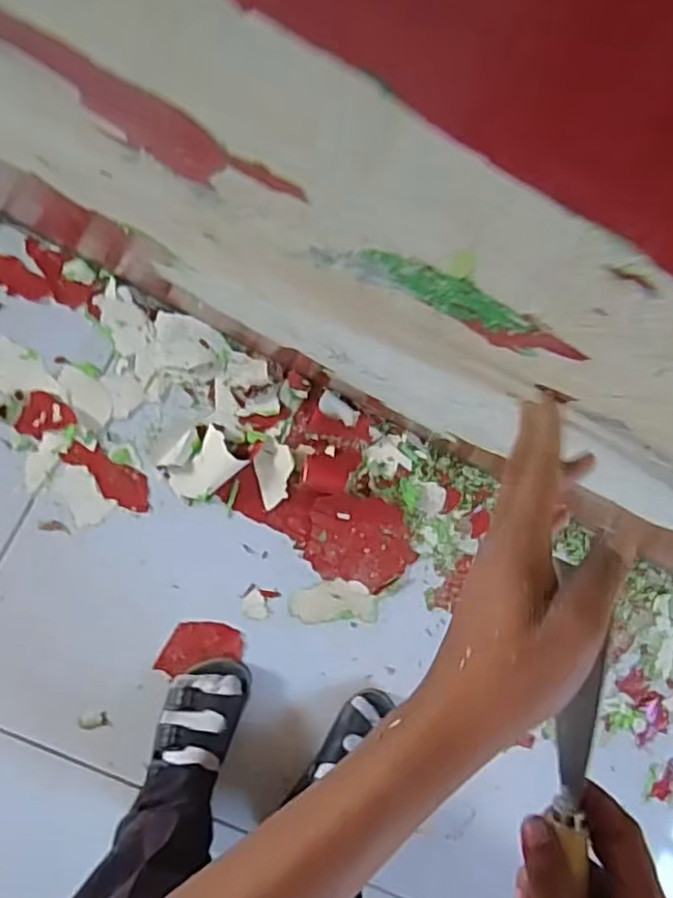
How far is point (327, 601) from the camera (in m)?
0.929
